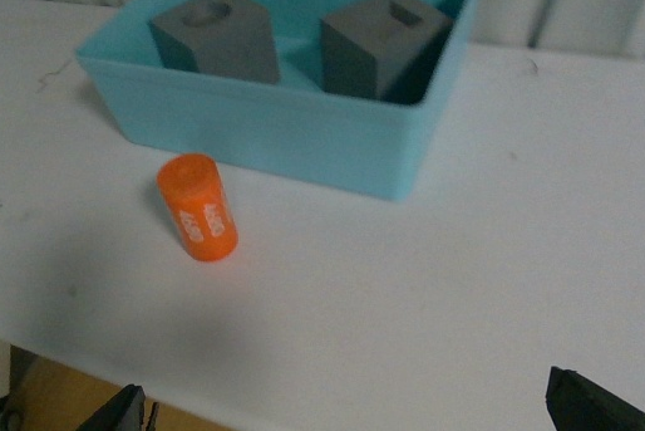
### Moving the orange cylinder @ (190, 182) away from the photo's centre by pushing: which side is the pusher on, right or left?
Right

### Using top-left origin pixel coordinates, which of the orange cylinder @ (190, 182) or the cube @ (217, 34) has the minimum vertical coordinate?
The cube

